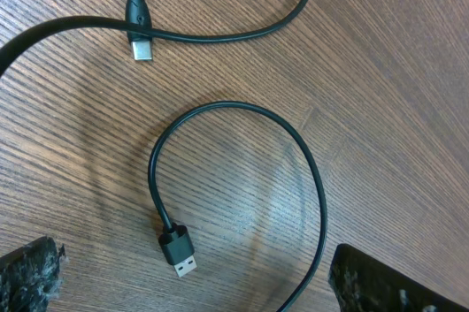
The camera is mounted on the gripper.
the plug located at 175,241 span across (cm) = 1.5
